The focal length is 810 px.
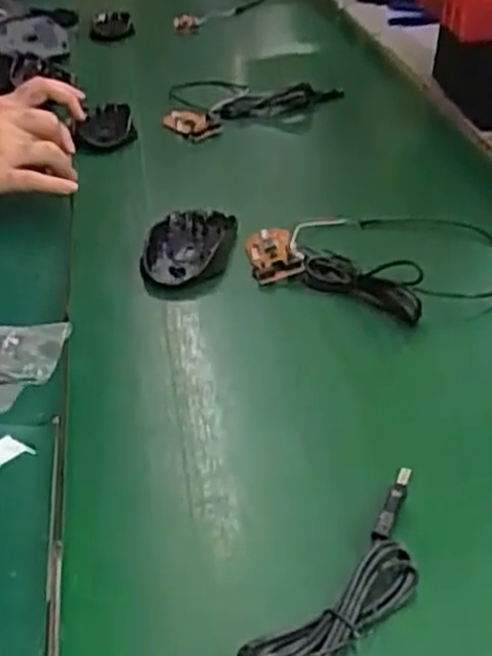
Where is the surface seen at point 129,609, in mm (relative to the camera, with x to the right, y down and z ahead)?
(-86, 207, 582)

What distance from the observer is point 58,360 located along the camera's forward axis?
1.686 feet

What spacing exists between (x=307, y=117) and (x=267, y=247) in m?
0.33

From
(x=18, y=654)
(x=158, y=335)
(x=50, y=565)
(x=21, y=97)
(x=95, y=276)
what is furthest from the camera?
(x=21, y=97)

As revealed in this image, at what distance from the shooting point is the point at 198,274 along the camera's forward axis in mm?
640

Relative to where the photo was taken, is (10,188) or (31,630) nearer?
(31,630)

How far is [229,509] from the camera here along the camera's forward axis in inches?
17.15

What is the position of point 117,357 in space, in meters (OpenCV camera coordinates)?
(-0.092, 0.021, 0.575)

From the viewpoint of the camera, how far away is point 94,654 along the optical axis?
585 millimetres

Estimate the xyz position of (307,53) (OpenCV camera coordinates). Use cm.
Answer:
(8.2, -37.2, 111.4)

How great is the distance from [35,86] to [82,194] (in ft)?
0.53

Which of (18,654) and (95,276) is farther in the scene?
(95,276)

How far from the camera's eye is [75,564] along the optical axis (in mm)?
568

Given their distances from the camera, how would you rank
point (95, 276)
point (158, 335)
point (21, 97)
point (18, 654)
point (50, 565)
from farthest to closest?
point (21, 97) → point (95, 276) → point (158, 335) → point (50, 565) → point (18, 654)

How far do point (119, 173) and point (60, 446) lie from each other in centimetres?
41.3

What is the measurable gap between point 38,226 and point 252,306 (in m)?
0.20

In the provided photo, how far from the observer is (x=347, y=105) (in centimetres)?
97.9

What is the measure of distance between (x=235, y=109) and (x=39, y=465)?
604mm

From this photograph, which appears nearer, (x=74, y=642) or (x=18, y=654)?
(x=18, y=654)

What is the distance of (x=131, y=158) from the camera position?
83.2cm

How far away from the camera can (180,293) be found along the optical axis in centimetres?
60.4

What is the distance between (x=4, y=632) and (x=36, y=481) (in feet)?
0.33

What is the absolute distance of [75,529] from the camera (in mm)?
559
